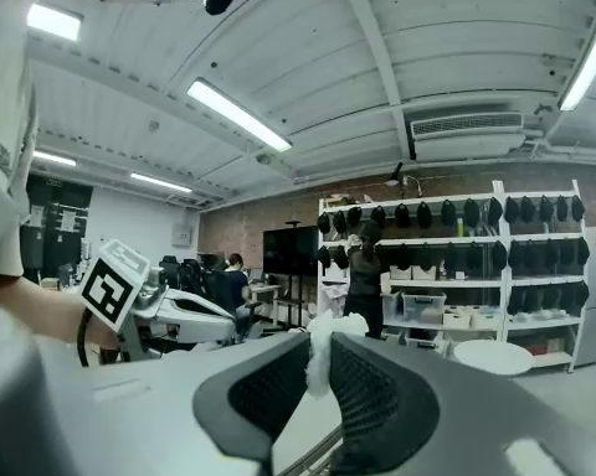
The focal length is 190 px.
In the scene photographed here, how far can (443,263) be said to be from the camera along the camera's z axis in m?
1.437

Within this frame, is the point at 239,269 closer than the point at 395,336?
No

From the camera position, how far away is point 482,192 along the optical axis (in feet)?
5.260

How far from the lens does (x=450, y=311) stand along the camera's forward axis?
131.5 cm

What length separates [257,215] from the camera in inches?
153.39

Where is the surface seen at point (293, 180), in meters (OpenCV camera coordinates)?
(-0.089, -1.032, 3.273)

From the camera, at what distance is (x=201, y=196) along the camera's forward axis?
177.91 inches

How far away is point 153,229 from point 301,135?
453.1 centimetres

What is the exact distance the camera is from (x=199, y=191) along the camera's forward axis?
424.8cm

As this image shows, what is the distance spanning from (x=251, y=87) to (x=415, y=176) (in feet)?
7.320

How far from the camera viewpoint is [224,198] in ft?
15.104

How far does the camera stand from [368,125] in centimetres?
195.1

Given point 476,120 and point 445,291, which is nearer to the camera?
point 476,120

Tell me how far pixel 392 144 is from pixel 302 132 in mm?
1257

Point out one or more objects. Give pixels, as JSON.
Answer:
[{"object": "white trash", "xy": [323, 348]}]

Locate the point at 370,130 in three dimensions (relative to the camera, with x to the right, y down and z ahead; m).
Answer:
(0.873, -1.353, 2.030)

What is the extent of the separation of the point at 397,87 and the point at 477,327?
2333 millimetres

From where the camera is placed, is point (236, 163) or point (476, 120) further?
point (236, 163)
